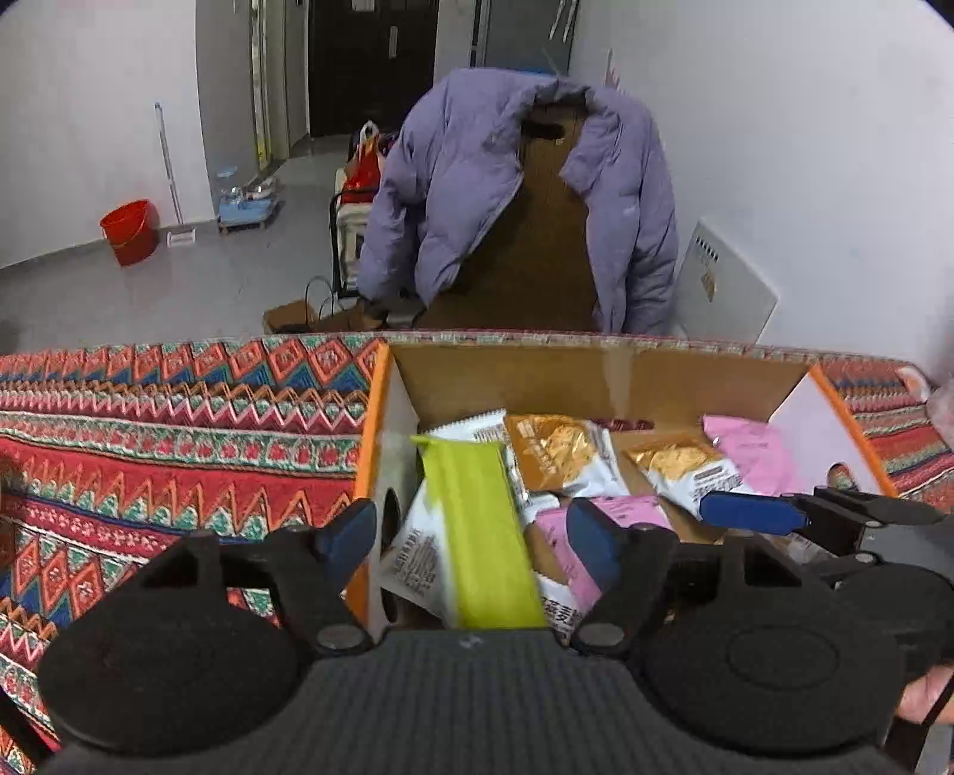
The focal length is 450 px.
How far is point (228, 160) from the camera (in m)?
2.077
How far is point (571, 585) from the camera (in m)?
0.201
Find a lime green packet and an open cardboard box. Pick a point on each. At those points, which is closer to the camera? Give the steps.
Lime green packet: at (477, 525), depth ~ 20.3 cm
Open cardboard box: at (596, 370), depth ~ 27.4 cm
Compare the depths: 20.3 < 27.4
Closer: lime green packet
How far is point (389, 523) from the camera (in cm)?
19.8
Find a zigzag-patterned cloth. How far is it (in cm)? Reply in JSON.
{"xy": [149, 430], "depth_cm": 26.4}
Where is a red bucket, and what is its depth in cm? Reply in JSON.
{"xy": [128, 229], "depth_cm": 174.1}
